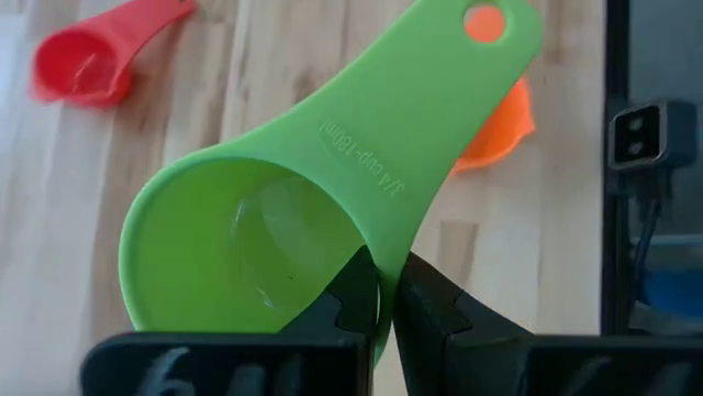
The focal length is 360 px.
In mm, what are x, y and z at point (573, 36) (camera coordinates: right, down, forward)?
(190, -141, 304)

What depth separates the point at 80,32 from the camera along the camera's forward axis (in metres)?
0.265

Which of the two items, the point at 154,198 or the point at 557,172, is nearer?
the point at 154,198

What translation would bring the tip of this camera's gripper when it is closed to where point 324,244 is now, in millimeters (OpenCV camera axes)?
(-20, -4, 16)

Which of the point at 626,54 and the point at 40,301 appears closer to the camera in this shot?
the point at 40,301

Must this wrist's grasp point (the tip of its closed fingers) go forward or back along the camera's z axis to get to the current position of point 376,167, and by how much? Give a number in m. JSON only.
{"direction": "back", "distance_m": 0.027}

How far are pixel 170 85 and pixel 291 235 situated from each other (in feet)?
0.764

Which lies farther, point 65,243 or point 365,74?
point 65,243

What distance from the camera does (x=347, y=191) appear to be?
0.268ft

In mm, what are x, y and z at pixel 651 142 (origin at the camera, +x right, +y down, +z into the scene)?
(210, -41, 248)

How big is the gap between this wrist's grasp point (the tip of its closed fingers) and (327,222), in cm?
2.6

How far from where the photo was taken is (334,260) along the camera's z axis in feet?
0.404

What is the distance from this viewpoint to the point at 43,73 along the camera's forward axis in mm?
257

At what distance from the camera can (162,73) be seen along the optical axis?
0.954 feet

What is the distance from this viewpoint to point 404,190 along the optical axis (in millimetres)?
83

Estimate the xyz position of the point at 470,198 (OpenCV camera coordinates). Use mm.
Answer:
(94, -2, 287)

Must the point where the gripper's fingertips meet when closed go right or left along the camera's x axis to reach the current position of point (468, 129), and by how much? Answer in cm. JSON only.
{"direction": "right", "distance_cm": 1.7}

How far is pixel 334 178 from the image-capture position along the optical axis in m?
0.082

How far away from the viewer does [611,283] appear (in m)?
0.282

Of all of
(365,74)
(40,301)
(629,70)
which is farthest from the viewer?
(629,70)

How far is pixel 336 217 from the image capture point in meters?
0.120

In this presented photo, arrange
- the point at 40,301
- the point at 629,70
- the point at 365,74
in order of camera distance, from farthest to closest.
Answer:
1. the point at 629,70
2. the point at 40,301
3. the point at 365,74

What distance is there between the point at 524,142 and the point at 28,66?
41.2 cm

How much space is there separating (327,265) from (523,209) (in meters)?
0.220

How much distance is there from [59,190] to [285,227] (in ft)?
0.848

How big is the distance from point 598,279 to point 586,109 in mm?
141

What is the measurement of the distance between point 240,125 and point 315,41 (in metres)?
0.095
